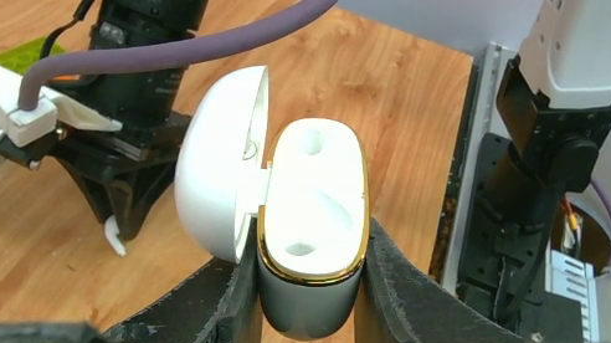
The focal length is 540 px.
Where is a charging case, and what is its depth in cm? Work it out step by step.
Position in the image: (294, 187)
Edges: (200, 104), (358, 279)
Size in the image = √((358 - 200)² + (279 - 104)²) = 236 px
Physical size ≈ 4.7 cm
Depth = focal length × physical size / size in the image = 540 × 4.7 / 236 = 10.8 cm
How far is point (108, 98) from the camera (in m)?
0.29
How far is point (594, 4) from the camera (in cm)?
32.6
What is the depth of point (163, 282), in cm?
37.5
